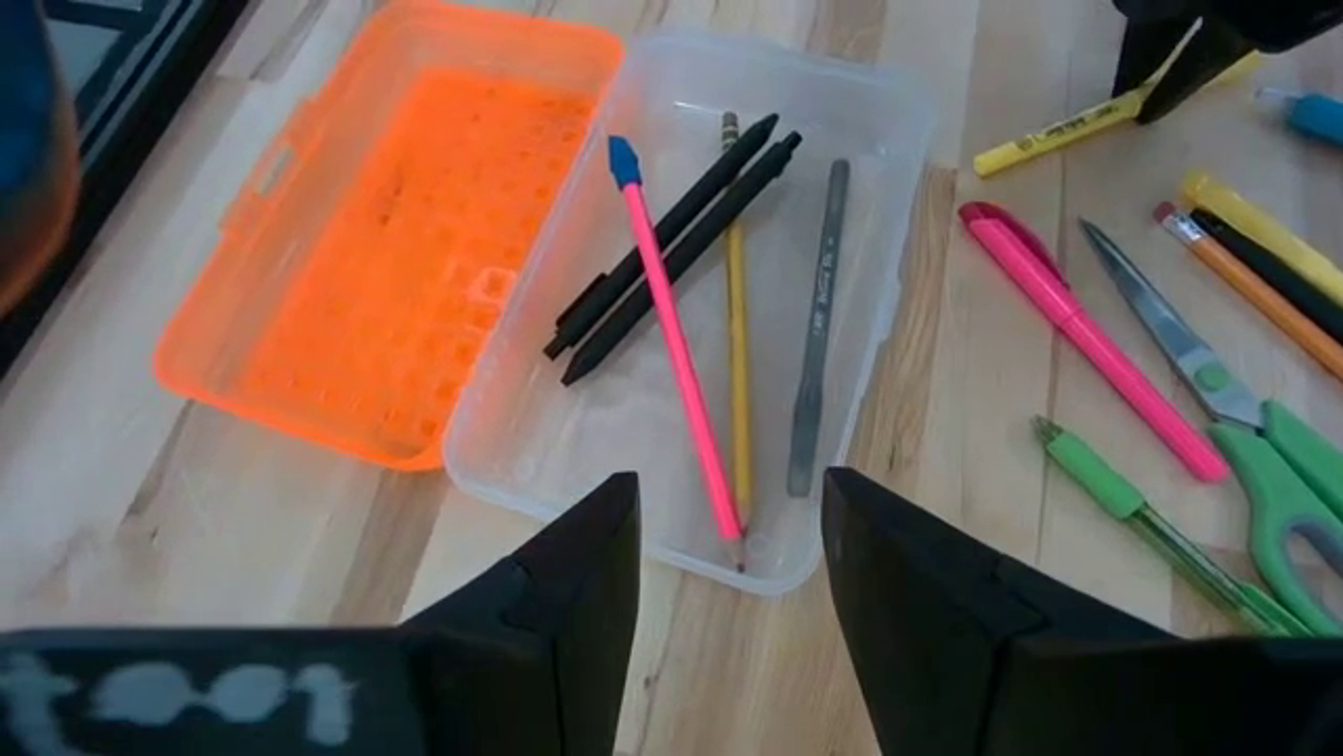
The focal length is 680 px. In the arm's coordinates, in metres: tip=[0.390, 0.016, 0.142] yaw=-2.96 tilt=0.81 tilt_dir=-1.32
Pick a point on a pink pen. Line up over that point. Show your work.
Pink pen: pixel (672, 337)
Spot straight below the gripper: (737, 622)
Error right in the image ~ -0.021 m
Error up in the image ~ 0.100 m
Image right, in the arm's axes = (cos(yaw), sin(yaw)) = (cos(-2.96), sin(-2.96)) = (-0.984, -0.181)
Image up, in the arm's axes = (-sin(yaw), cos(yaw)) = (0.181, -0.984)
Move = error right * image right + error up * image up = -0.021 * (-0.984, -0.181) + 0.100 * (0.181, -0.984) = (0.039, -0.095) m
Target = tip + move = (0.390, 0.016) + (0.039, -0.095) = (0.429, -0.079) m
Length of the move = sqrt(0.039**2 + (-0.095)**2) = 0.103 m
Already lined up (within 0.02 m)? 0.103 >= 0.02, so no
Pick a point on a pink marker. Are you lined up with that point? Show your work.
Pink marker: pixel (1092, 337)
Spot straight below the gripper: (737, 622)
Error right in the image ~ 0.138 m
Error up in the image ~ 0.100 m
Image right, in the arm's axes = (cos(yaw), sin(yaw)) = (cos(-2.96), sin(-2.96)) = (-0.984, -0.181)
Image up, in the arm's axes = (-sin(yaw), cos(yaw)) = (0.181, -0.984)
Move = error right * image right + error up * image up = 0.138 * (-0.984, -0.181) + 0.100 * (0.181, -0.984) = (-0.118, -0.123) m
Target = tip + move = (0.390, 0.016) + (-0.118, -0.123) = (0.272, -0.107) m
Length of the move = sqrt((-0.118)**2 + (-0.123)**2) = 0.170 m
Lined up (within 0.02 m)? 0.170 >= 0.02, so no
